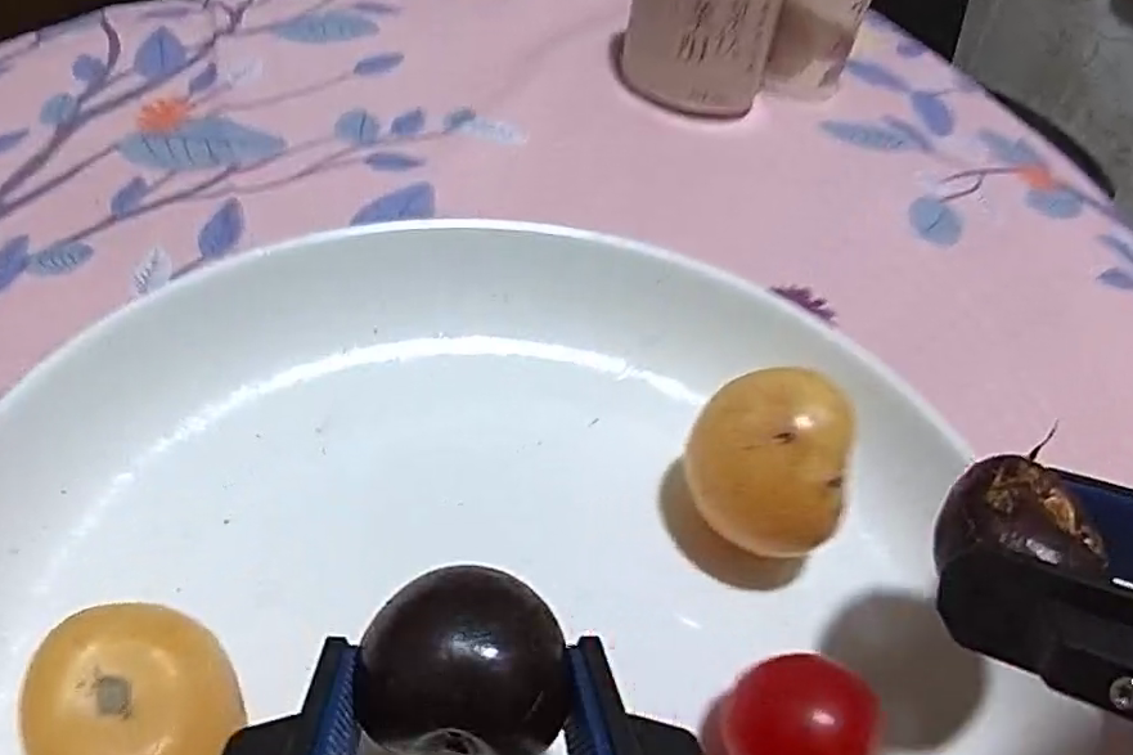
[request] Would the robot find the smooth dark purple fruit at column 466, row 651 too wide for its fingers, which open to 5 cm?
[reply] no
[request] In the picture, would the red cherry tomato at column 806, row 728 be moved right or left to get to the white plate at column 344, row 317?
[reply] left
[request] In image coordinates, is the red cherry tomato at column 806, row 728 located right or left of the smooth dark purple fruit at column 466, row 651?
[reply] right
[request] Toward the white plate at column 344, row 317: does the smooth dark purple fruit at column 466, row 651 go closer to the camera or farther from the camera?
[reply] farther
[request] On screen, must the smooth dark purple fruit at column 466, row 651 move down or up to reach the white plate at column 344, row 317?
[reply] up
[request] In terms of distance from the camera, is the white plate at column 344, row 317 closer or farther than the red cherry tomato at column 806, row 728?
[reply] farther
